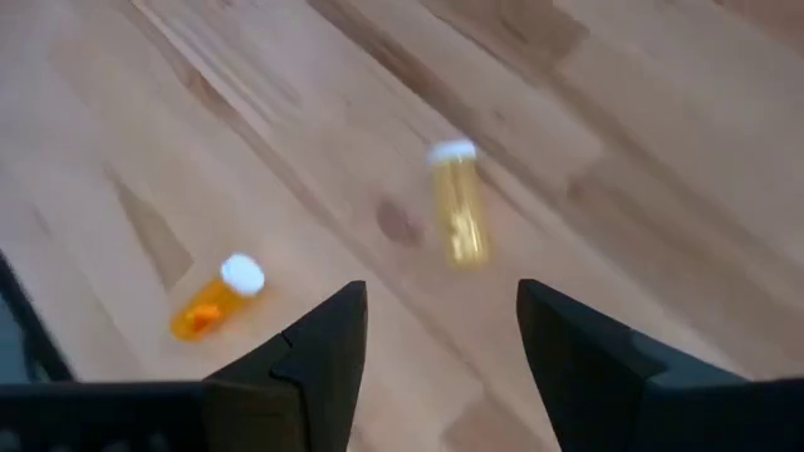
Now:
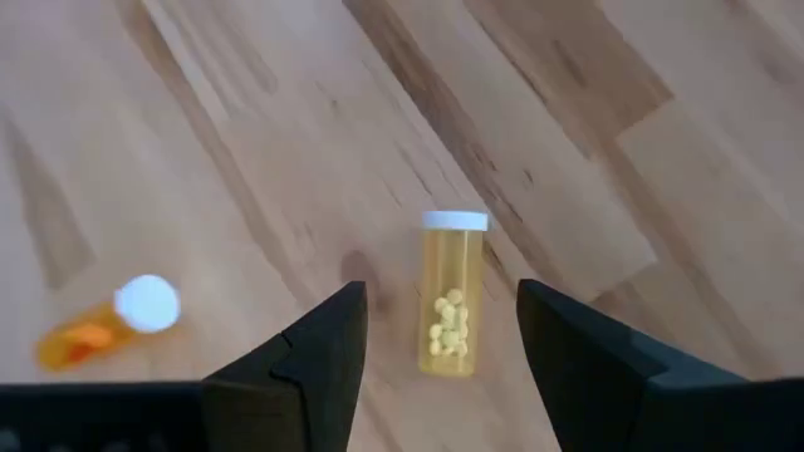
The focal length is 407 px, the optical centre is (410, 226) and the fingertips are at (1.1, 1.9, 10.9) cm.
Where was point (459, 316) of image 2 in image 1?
[470, 225]
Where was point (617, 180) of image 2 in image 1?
[563, 98]
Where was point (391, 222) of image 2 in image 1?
[406, 174]
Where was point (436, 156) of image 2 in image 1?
[429, 117]
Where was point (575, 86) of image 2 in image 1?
[520, 44]
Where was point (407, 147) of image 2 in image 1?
[406, 117]
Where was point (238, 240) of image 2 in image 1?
[296, 215]
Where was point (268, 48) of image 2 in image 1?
[288, 72]
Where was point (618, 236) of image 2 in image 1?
[574, 138]
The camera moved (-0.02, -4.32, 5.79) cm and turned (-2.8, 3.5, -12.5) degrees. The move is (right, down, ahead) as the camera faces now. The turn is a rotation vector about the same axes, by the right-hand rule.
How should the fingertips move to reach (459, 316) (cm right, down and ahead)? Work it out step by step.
In image 1: (470, 225)
Lens distortion: small
With the camera's turn undone = (470, 225) rotated by (2.8, -3.5, 12.5) degrees = (446, 216)
Parallax in y = 216 - 316 = -100 px
Pixels from centre = 216 - 226 = -10 px
Depth = (focal length * move down - pixels from centre * move ahead) / parallax = (407 * (-4.32) - (-10) * 5.79) / (-100) = (-1758.24 - (-57.9)) / (-100) = -1700.34 / (-100) = 17.0 cm
Right of the camera = (x - centre x) * depth / focal length = (459 - 410) * 17.0 / 407 = 2.0 cm
Down from the camera = (y - centre y) * depth / focal length = (316 - 226) * 17.0 / 407 = 3.8 cm
Offset = (right, down, depth) - fingertips = (2.0, 3.8, 17.0) - (1.1, 1.9, 10.9) = (0.9, 1.9, 6.1) cm
Would the fingertips close on that exact spot? no
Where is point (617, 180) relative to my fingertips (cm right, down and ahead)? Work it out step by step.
In image 1: (563, 98)
Lens distortion: small
With the camera's turn undone = (563, 98) rotated by (2.8, -3.5, 12.5) degrees = (563, 113)
Parallax in y = 113 - 180 = -67 px
Pixels from centre = 113 - 226 = -113 px
Depth = (focal length * move down - pixels from centre * move ahead) / parallax = (407 * (-4.32) - (-113) * 5.79) / (-67) = (-1758.24 - (-654.27)) / (-67) = -1103.97 / (-67) = 16.5 cm
Right of the camera = (x - centre x) * depth / focal length = (617 - 410) * 16.5 / 407 = 8.4 cm
Down from the camera = (y - centre y) * depth / focal length = (180 - 226) * 16.5 / 407 = -1.9 cm
Offset = (right, down, depth) - fingertips = (8.4, -1.9, 16.5) - (1.1, 1.9, 10.9) = (7.3, -3.8, 5.6) cm
Would the fingertips close on that exact spot? no
